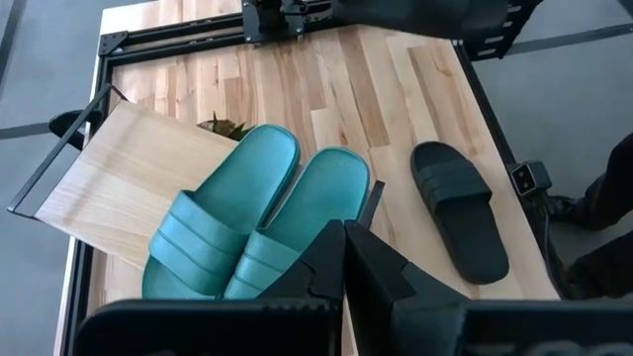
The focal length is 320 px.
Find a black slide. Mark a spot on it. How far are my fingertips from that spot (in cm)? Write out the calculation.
Where the fingertips would meet: pixel (348, 236), depth ≈ 11.0 cm
Black slide: pixel (456, 192), depth ≈ 47.8 cm
Ahead = object depth - fingertip depth = 47.8 - 11.0 = 36.8 cm
Right of the fingertips ≈ 19.6 cm
Down from the fingertips ≈ -0.2 cm
Straight-line distance = sqrt(ahead^2 + right^2 + down^2) = sqrt(36.8^2 + 19.6^2 + (-0.2)^2) = 41.7 cm
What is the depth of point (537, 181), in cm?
48.8
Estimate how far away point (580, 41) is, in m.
1.72
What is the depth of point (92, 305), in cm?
50.3
